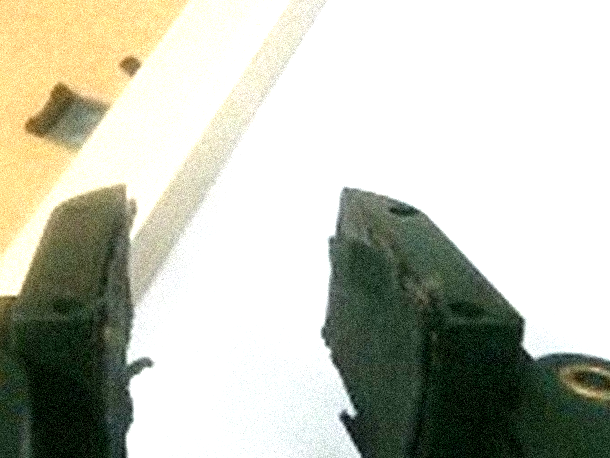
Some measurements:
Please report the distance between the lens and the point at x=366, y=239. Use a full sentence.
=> From the viewpoint of this photo, the point at x=366, y=239 is 9.5 centimeters away.
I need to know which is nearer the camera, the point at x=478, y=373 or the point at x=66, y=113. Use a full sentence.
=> Of the point at x=478, y=373 and the point at x=66, y=113, the lower depth value goes to the point at x=478, y=373.
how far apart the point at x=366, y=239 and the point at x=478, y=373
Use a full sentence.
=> The point at x=366, y=239 and the point at x=478, y=373 are 2.3 centimeters apart.
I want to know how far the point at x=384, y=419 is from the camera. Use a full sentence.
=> Measured from the camera, the point at x=384, y=419 is 8.8 centimeters away.
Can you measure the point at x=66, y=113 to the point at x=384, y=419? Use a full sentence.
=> The distance separating the point at x=66, y=113 and the point at x=384, y=419 is roughly 11.8 centimeters.
